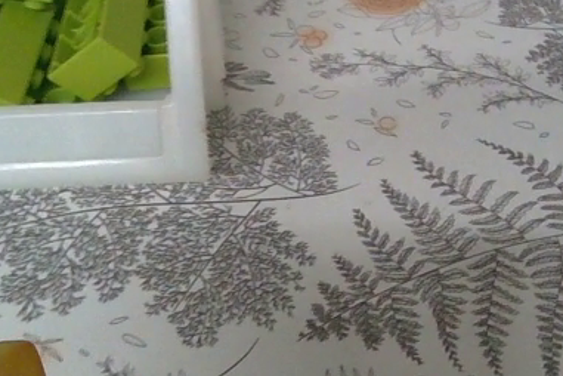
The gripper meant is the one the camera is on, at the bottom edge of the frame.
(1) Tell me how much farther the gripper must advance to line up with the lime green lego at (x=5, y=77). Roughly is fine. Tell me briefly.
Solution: 14 centimetres.
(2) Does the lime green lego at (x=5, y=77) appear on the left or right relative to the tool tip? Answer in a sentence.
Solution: That's left.
